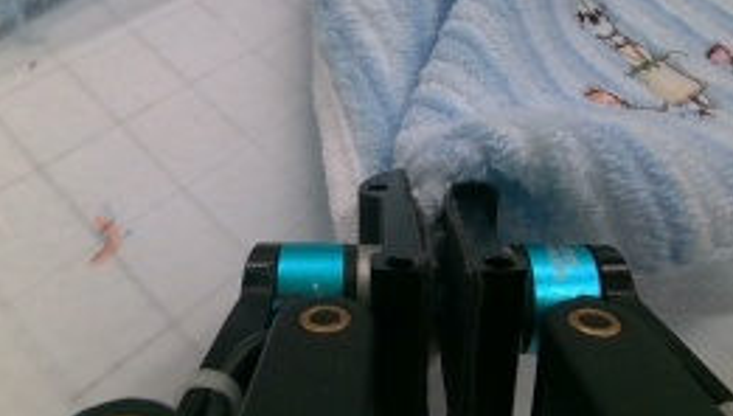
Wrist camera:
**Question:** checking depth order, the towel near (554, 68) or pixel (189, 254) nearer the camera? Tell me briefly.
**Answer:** Looking at the towel near (554, 68) and pixel (189, 254), the camera sits closer to pixel (189, 254).

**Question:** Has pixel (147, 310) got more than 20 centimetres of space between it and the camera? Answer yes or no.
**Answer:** No

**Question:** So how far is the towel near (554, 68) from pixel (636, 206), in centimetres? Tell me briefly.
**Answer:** The straight-line distance between the towel near (554, 68) and pixel (636, 206) is 6.6 centimetres.

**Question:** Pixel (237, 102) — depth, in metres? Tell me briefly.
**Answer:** Pixel (237, 102) lies at roughly 0.146 metres from the camera.

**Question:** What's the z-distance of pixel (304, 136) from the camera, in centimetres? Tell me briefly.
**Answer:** The estimated depth of pixel (304, 136) from the camera is 14.1 centimetres.

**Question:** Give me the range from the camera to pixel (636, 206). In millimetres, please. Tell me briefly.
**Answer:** From the lens, pixel (636, 206) is about 100 millimetres away.

